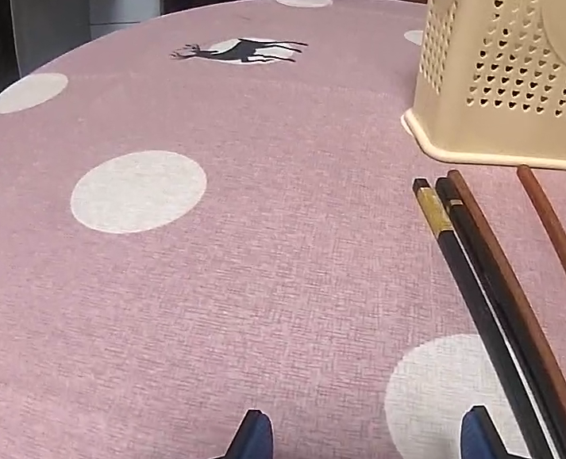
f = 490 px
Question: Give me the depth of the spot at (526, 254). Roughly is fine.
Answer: 8 in

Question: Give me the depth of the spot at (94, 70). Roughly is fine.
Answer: 15 in

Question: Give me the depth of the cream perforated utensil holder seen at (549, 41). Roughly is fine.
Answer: 8 in

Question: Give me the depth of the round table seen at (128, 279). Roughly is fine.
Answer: 7 in

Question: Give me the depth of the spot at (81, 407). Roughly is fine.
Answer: 6 in

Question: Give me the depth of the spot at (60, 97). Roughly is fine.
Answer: 13 in

